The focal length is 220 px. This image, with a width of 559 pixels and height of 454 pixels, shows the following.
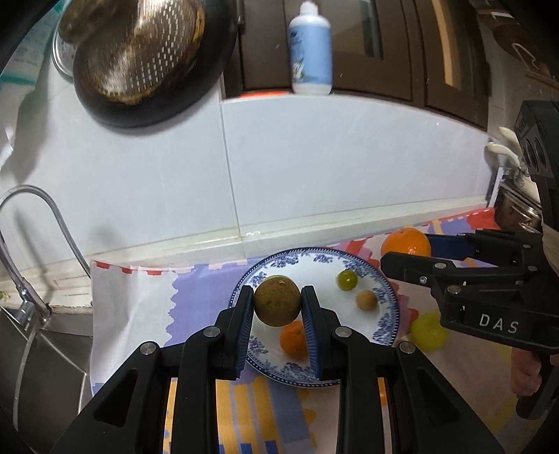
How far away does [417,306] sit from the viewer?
0.241 metres

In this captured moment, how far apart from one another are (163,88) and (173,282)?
277 millimetres

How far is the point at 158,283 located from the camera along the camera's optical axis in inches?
11.83

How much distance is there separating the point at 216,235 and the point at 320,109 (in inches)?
9.45

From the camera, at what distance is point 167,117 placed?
0.209m

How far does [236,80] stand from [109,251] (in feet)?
1.167

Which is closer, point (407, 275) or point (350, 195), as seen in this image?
point (407, 275)

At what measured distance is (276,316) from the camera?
108 millimetres

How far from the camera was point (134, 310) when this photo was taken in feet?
0.869

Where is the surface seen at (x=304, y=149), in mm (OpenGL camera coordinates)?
(38, 122, -278)

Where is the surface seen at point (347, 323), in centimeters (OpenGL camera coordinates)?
(8.6, -10.5, -23.7)

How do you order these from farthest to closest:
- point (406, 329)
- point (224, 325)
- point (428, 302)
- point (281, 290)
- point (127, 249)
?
point (127, 249)
point (428, 302)
point (406, 329)
point (281, 290)
point (224, 325)

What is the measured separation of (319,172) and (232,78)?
0.202 metres

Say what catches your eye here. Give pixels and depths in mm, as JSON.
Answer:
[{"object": "green fruit", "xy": [346, 280], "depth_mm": 272}, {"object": "brownish-green round fruit", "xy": [277, 301], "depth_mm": 109}, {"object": "small orange citrus", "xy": [293, 339], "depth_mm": 196}, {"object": "blue-patterned plate", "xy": [386, 322], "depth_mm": 220}, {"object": "small tan fruit", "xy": [366, 299], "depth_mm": 240}]

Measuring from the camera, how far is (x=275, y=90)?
273 millimetres

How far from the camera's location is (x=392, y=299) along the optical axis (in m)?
0.245

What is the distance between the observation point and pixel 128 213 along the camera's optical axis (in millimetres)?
271

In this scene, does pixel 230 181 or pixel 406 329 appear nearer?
pixel 406 329
